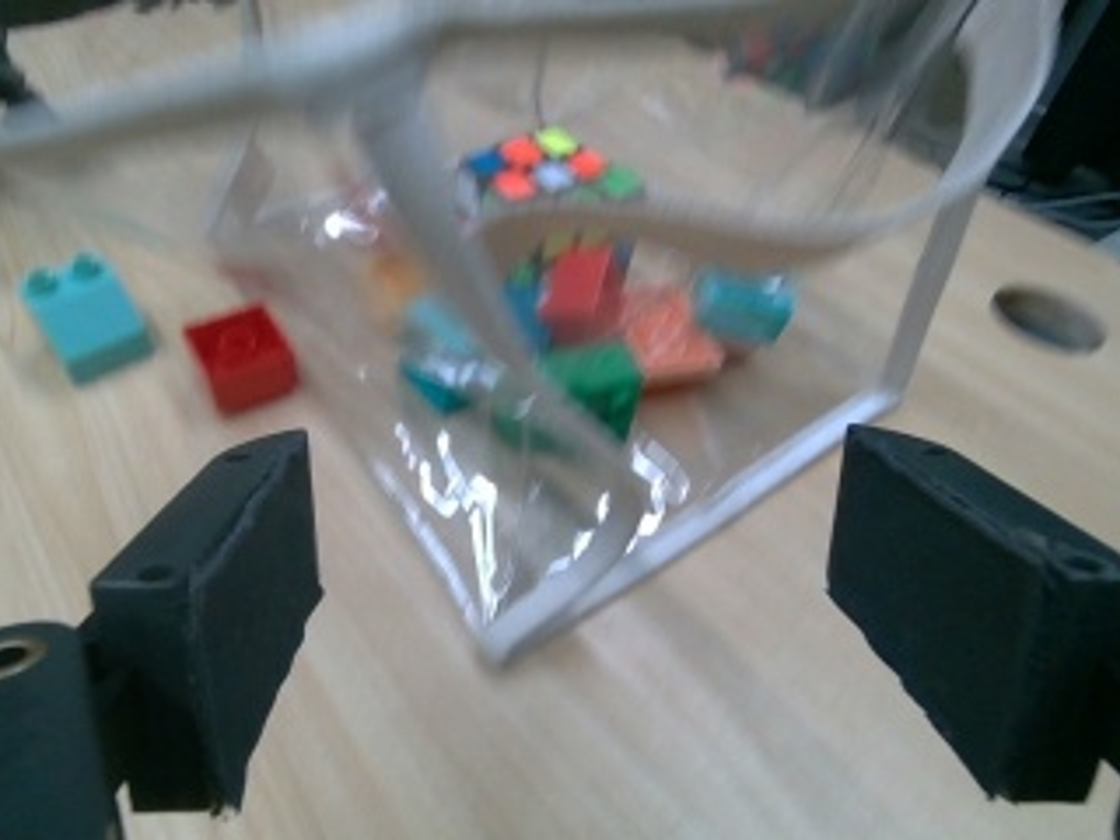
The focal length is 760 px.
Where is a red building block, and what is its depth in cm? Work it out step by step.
Position in the image: (239, 344)
Opposite edges: (206, 373), (286, 338)
Span in pixels = sqrt((286 - 206)^2 + (373 - 338)^2) = 87 px
Actual span ≈ 3.0 cm
Distance from the camera = focal length * actual span / span in pixels = 760 * 3.0 / 87 = 26.2 cm
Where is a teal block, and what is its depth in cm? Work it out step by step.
Position in the image: (85, 313)
Opposite edges: (60, 269), (116, 365)
Span in pixels = sqrt((116 - 60)^2 + (365 - 269)^2) = 111 px
Actual span ≈ 4.0 cm
Distance from the camera = focal length * actual span / span in pixels = 760 * 4.0 / 111 = 27.4 cm
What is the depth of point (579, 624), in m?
0.231
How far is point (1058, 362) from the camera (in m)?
0.334
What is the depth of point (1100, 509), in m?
0.278
